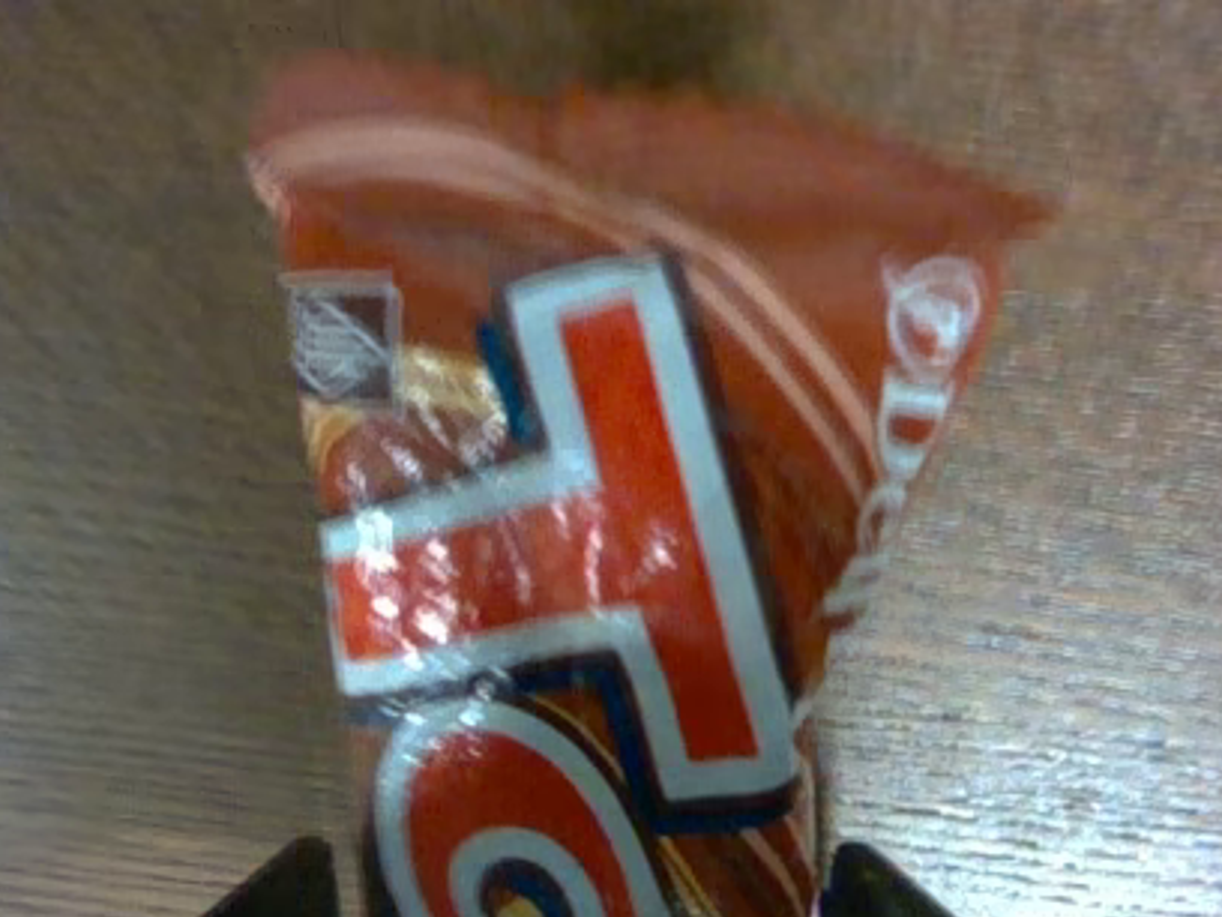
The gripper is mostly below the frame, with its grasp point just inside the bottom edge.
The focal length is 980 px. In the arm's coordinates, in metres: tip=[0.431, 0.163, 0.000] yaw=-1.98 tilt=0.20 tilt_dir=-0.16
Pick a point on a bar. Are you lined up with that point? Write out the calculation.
Bar: pixel (558, 570)
Spot straight below the gripper: (573, 893)
Offset right in the image ≈ 0.000 m
Offset up in the image ≈ 0.037 m
Image right, in the arm's axes = (cos(yaw), sin(yaw)) = (cos(-1.98), sin(-1.98)) = (-0.398, -0.917)
Image up, in the arm's axes = (-sin(yaw), cos(yaw)) = (0.917, -0.398)
Move = offset right × image right + offset up × image up = 0.000 × (-0.398, -0.917) + 0.037 × (0.917, -0.398) = (0.034, -0.015) m
Goal = tip + move = (0.431, 0.163) + (0.034, -0.015) = (0.465, 0.148) m
Distance to move = √(0.034² + (-0.015)²) = 0.037 m
Lined up (within 0.02 m)? 0.037 ≥ 0.02, so no
